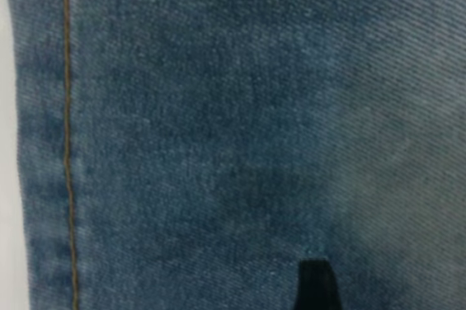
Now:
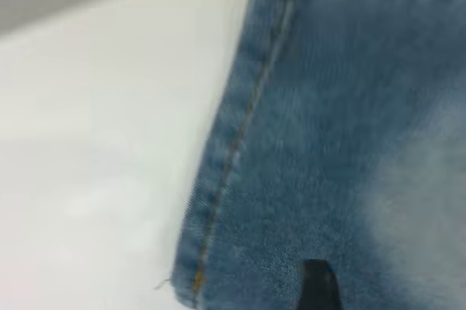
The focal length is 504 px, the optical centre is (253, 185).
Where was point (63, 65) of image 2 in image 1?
out of view
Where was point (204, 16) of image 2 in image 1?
out of view
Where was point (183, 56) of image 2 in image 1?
out of view
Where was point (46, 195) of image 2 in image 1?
out of view
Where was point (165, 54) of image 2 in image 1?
out of view
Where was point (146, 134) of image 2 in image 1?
out of view
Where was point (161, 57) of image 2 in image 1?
out of view
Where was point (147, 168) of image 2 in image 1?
out of view
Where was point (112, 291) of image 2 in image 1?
out of view
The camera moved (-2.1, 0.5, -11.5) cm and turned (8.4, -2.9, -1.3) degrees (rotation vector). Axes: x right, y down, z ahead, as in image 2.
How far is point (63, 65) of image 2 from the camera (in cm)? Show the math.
Same point in image 1: out of view, so can't triangulate
Depth ≈ 25.6 cm
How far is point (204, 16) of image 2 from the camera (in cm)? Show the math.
Same point in image 1: out of view, so can't triangulate
Depth ≈ 24.4 cm
